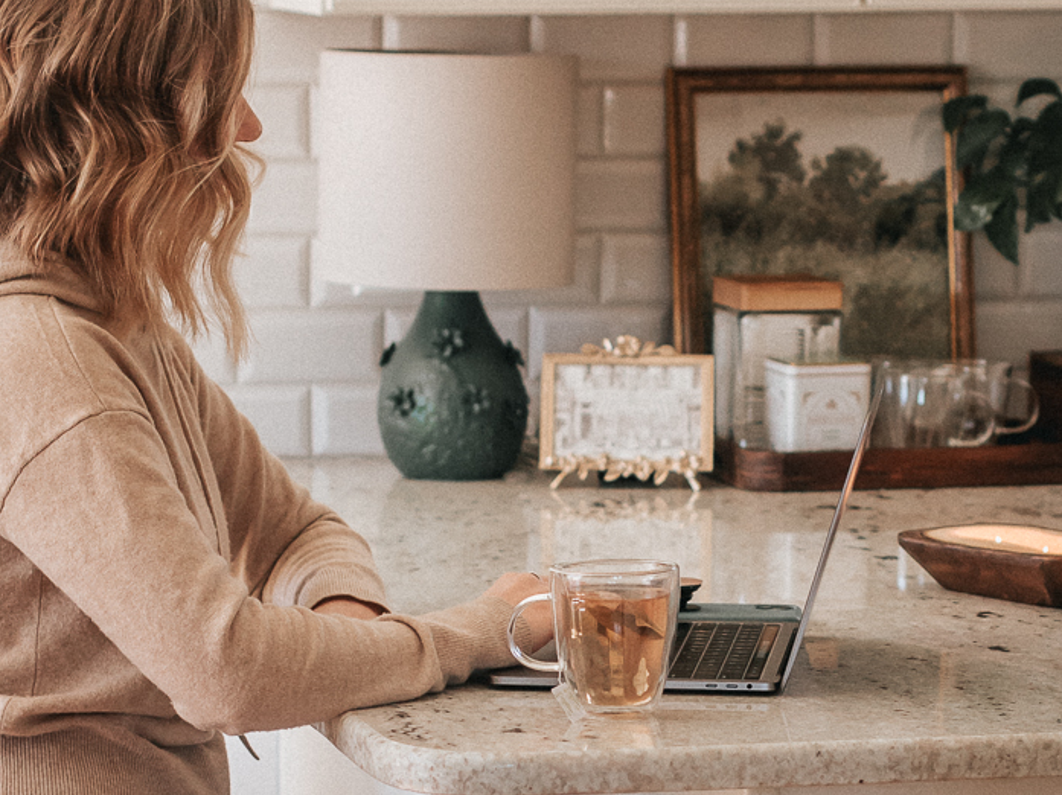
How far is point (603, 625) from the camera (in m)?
1.988
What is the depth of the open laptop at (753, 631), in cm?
209.8
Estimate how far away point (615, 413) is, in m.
3.057
